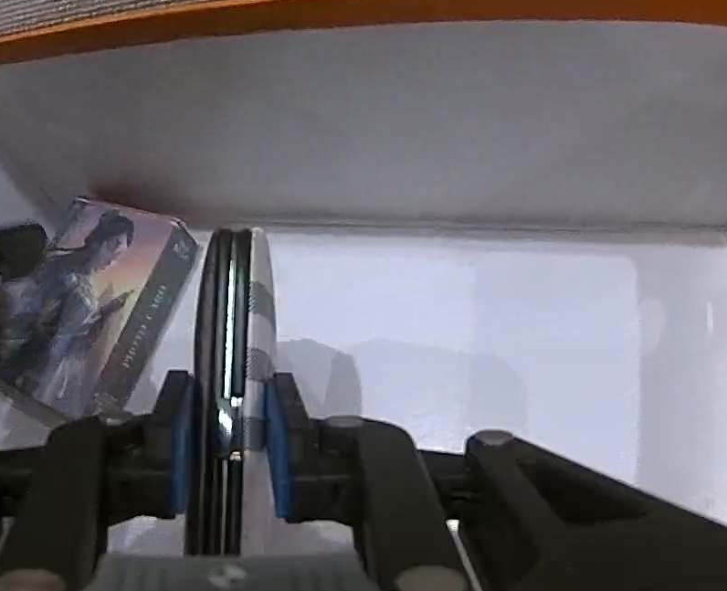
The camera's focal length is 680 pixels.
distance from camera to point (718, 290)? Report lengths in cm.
21.6 cm.
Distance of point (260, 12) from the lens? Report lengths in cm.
17.2 cm.
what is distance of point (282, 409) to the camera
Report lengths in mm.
114 mm.
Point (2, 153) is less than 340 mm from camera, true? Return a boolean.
True
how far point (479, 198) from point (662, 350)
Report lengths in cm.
8.1 cm.
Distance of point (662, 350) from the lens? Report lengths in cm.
20.9 cm.
